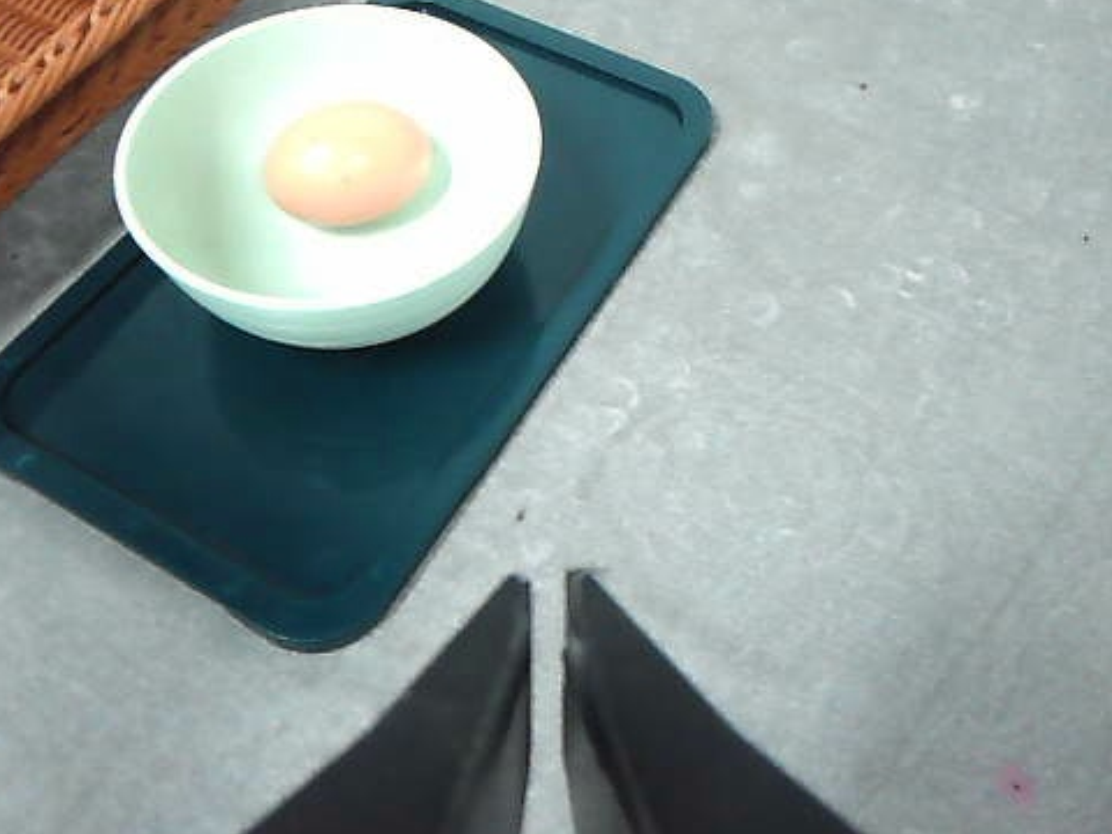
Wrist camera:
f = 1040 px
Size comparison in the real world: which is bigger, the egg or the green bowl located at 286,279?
the green bowl
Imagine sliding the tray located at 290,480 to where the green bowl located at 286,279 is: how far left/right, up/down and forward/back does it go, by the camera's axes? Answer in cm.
left by 1.1 cm / up by 6.7 cm / forward by 3.7 cm
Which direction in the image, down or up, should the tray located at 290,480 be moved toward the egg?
up
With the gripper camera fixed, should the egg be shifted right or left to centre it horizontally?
right
